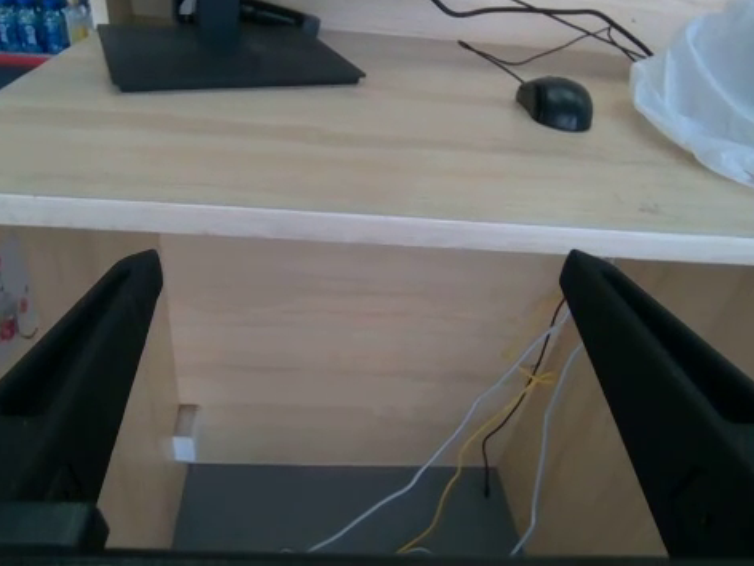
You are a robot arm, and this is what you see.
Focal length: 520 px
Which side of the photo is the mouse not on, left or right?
left
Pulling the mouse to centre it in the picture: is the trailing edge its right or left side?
right
